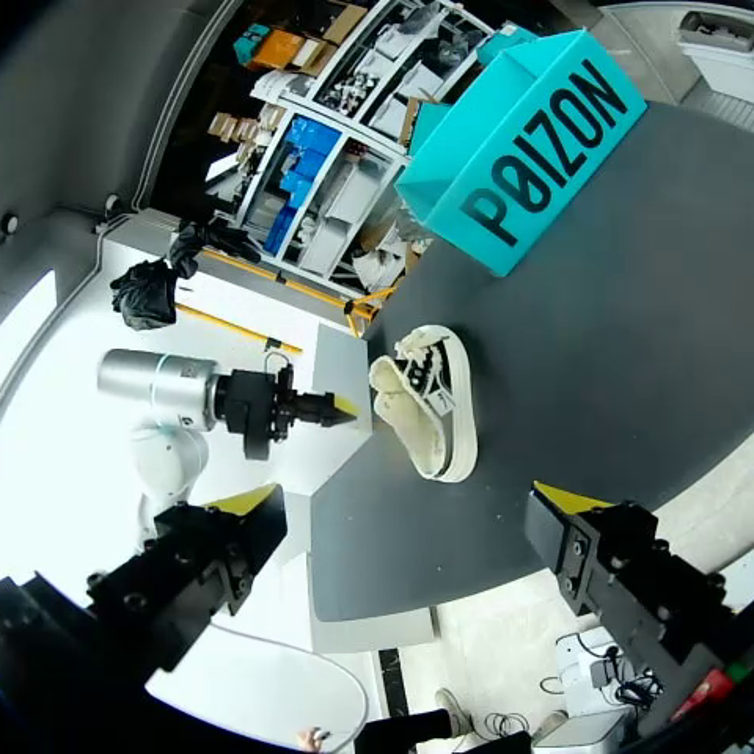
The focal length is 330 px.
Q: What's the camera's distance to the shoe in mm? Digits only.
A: 420
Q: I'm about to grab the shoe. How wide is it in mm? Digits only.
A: 132
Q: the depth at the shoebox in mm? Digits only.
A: 329
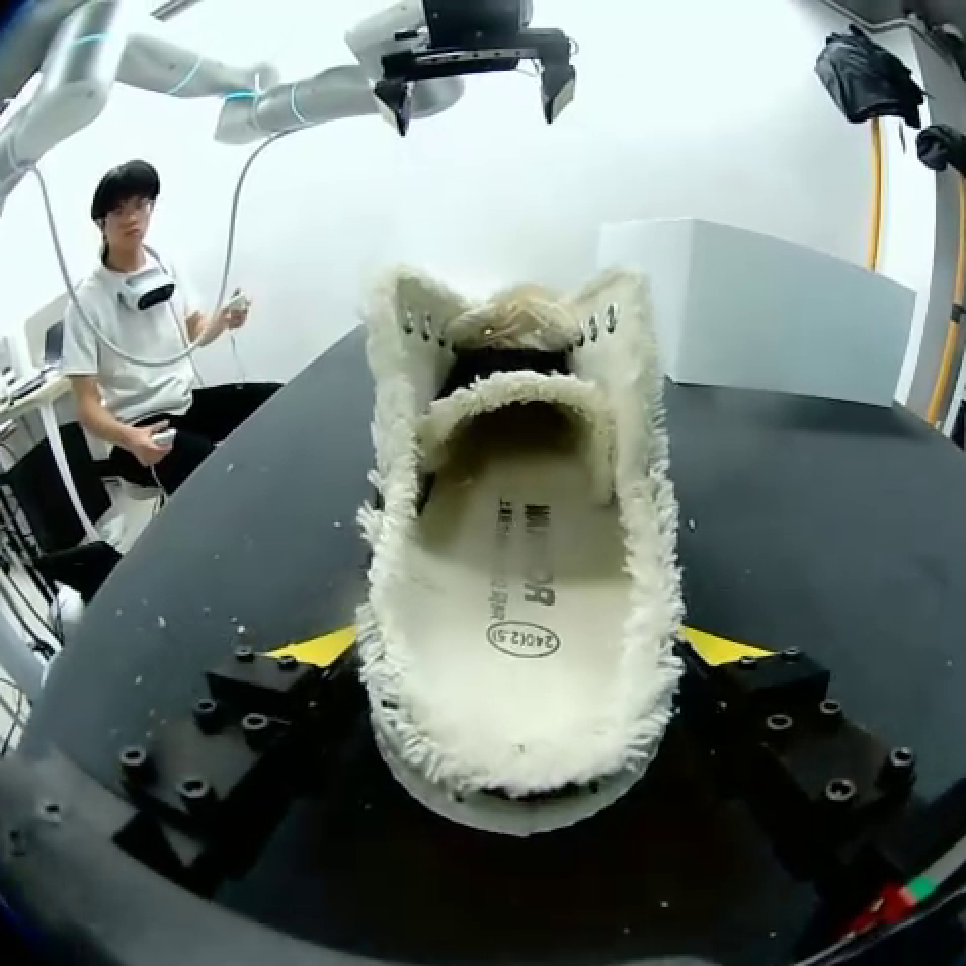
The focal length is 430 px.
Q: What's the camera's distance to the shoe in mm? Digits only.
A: 166
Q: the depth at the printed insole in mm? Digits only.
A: 115
